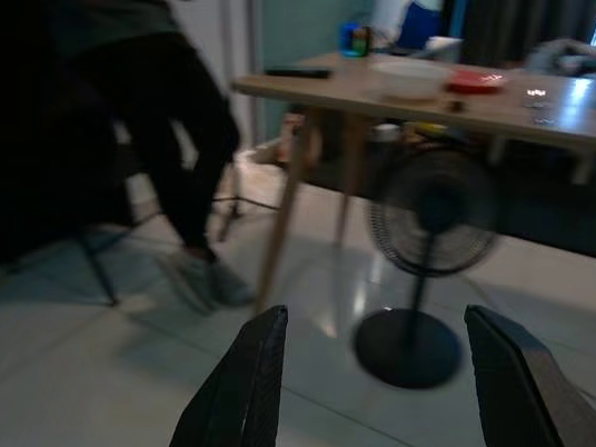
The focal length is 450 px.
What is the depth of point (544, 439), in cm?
7.0
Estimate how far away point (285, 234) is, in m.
1.100
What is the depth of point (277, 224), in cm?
107.5
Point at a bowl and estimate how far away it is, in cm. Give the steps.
Position in the image: (411, 80)
Edge pixels: (380, 80), (446, 80)
Size in pixels = 446 - 380 = 66 px
Actual size: about 12.1 cm
Distance from the camera = focal length * actual size / size in pixels = 450 * 12.1 / 66 = 82.5 cm
